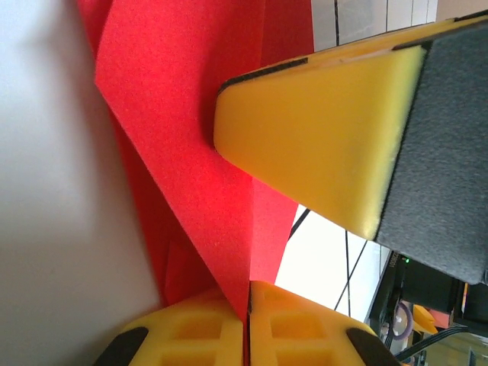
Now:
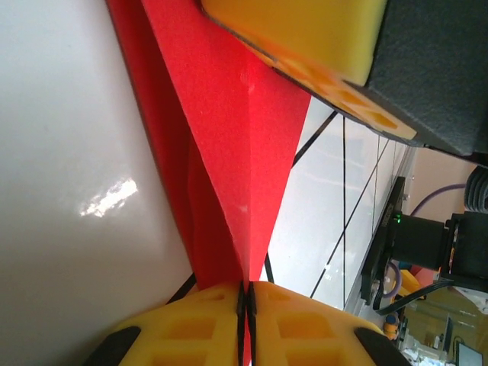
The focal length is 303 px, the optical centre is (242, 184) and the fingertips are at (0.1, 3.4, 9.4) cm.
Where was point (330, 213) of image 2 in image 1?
[334, 262]
